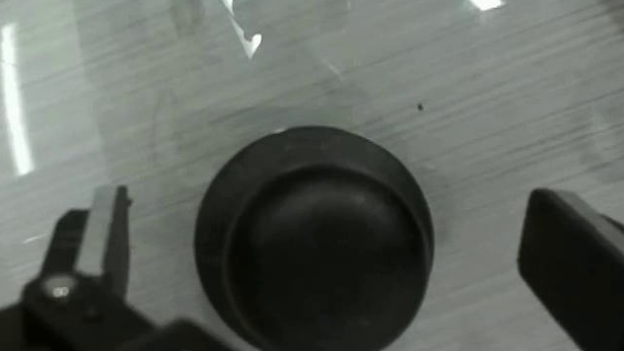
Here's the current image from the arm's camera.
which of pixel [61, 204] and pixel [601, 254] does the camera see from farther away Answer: My answer is pixel [61, 204].
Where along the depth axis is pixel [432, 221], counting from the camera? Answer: Looks like 232 mm.
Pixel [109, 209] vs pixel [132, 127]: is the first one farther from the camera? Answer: No
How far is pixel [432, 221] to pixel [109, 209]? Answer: Somewhere around 122 mm.
